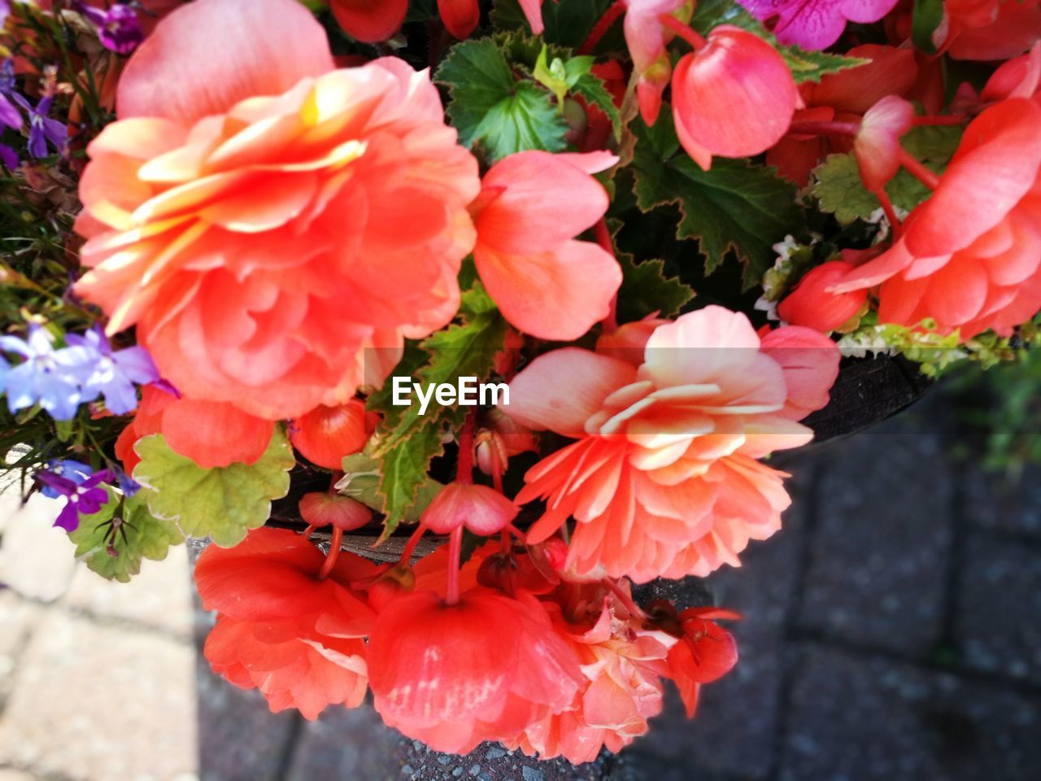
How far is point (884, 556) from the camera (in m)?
1.486
